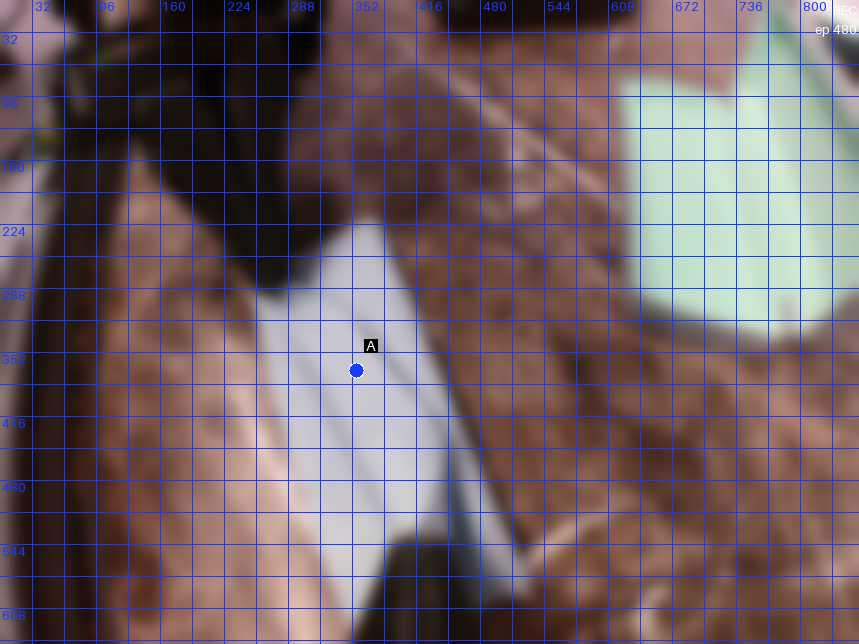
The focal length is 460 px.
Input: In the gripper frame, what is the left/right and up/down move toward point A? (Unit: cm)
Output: Shift it 2.0 cm left and 1.0 cm up.
